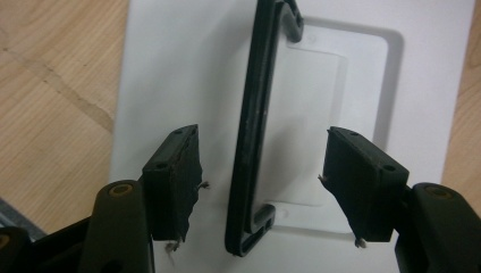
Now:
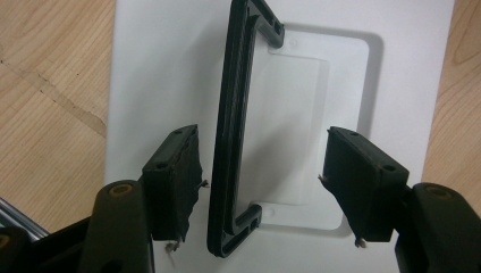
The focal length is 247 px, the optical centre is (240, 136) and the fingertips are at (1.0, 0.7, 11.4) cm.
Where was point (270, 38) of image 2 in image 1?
[291, 30]
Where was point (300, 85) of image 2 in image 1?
[317, 81]
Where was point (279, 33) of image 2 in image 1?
[299, 26]
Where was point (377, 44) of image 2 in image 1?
[396, 42]
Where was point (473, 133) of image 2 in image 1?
out of view
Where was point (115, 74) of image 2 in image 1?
[125, 64]
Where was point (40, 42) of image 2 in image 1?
[47, 31]
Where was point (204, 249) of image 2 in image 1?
[221, 248]
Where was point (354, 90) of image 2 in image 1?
[373, 88]
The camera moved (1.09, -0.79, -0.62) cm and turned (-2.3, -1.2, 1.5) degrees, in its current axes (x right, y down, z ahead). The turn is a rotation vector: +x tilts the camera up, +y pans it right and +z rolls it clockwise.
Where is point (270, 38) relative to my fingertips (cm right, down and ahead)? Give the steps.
In image 1: (291, 30)
Lens distortion: small
Corrected for the turn = (291, 30) rotated by (2.3, 1.2, -1.5) degrees = (294, 16)
Parallax in x = 294 − 270 = 24 px
Pixels from centre = 294 − 240 = 54 px
Depth = (focal length × move right − pixels from centre × move ahead) / parallax = (247 × 1.09 − 54 × (-0.62)) / 24 = (269.23 − (-33.48)) / 24 = 302.71 / 24 = 12.6 cm
Right of the camera = (x − centre x) × depth / focal length = (270 − 240) × 12.6 / 247 = 1.5 cm
Down from the camera = (y − centre y) × depth / focal length = (38 − 136) × 12.6 / 247 = -5.0 cm
From the fingertips = (right, down, depth) − fingertips = (1.5, -5.0, 12.6) − (1.0, 0.7, 11.4) = (0.5, -5.7, 1.2) cm
Between the fingers? no
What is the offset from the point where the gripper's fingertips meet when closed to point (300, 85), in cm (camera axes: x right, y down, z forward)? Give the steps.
In image 1: (317, 81)
Lens distortion: small
Corrected for the turn = (317, 81) rotated by (2.3, 1.2, -1.5) degrees = (322, 68)
Parallax in x = 322 − 300 = 22 px
Pixels from centre = 322 − 240 = 82 px
Depth = (focal length × move right − pixels from centre × move ahead) / parallax = (247 × 1.09 − 82 × (-0.62)) / 22 = (269.23 − (-50.84)) / 22 = 320.07 / 22 = 14.5 cm
Right of the camera = (x − centre x) × depth / focal length = (300 − 240) × 14.5 / 247 = 3.5 cm
Down from the camera = (y − centre y) × depth / focal length = (85 − 136) × 14.5 / 247 = -3.0 cm
From the fingertips = (right, down, depth) − fingertips = (3.5, -3.0, 14.5) − (1.0, 0.7, 11.4) = (2.5, -3.7, 3.1) cm
Between the fingers? no
